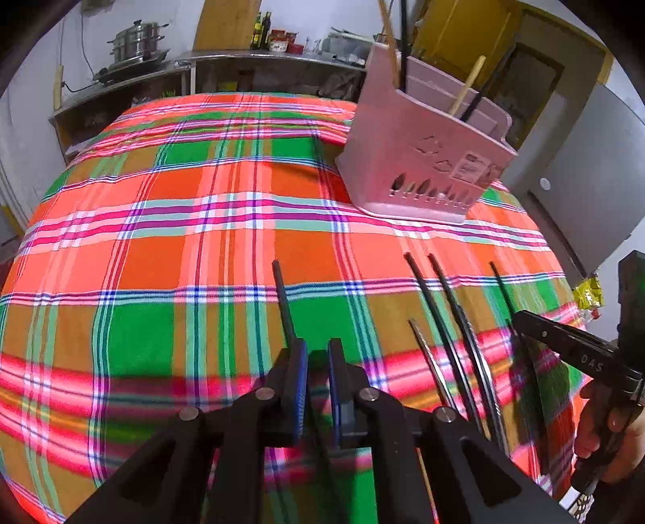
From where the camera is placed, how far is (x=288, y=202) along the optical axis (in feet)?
0.62

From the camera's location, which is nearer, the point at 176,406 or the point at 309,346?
the point at 176,406

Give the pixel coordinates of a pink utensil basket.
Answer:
(419, 161)

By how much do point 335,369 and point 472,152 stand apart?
0.20 metres

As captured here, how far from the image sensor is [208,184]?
18.2 cm

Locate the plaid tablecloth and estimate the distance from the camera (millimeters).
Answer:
[182,242], 148 millimeters

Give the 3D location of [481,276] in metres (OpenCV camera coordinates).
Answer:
(0.156, -0.005, 0.204)

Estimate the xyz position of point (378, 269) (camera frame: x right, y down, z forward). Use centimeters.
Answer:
(4.2, -0.9, 17.6)

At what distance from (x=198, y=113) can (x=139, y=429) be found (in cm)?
37.1

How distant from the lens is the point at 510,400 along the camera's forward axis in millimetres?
140

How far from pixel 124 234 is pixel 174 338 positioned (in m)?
0.10

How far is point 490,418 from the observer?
5.08 inches

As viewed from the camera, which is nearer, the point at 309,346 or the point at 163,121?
the point at 309,346

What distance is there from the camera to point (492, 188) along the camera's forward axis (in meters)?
0.33

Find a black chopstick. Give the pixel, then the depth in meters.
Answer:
(284, 302), 0.146 meters

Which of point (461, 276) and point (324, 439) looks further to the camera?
point (461, 276)

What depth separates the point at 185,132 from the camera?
221mm

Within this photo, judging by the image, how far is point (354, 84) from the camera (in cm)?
121.4

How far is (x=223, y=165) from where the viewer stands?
197mm

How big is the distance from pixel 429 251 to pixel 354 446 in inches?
7.05
